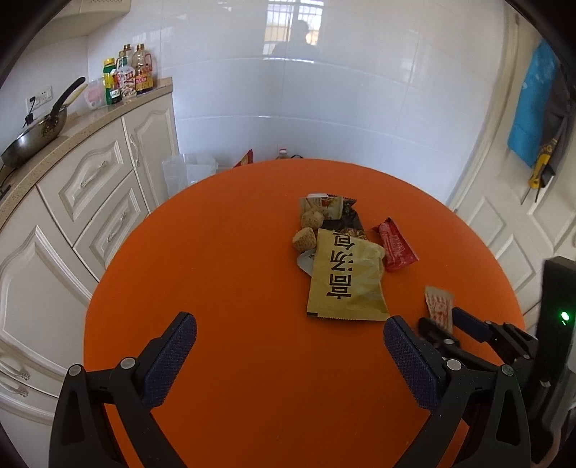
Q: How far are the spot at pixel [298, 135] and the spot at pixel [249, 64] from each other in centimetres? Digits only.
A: 47.9
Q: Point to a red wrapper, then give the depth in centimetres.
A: [396, 245], 30.4 centimetres
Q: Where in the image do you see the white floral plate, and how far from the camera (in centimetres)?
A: White floral plate not found.
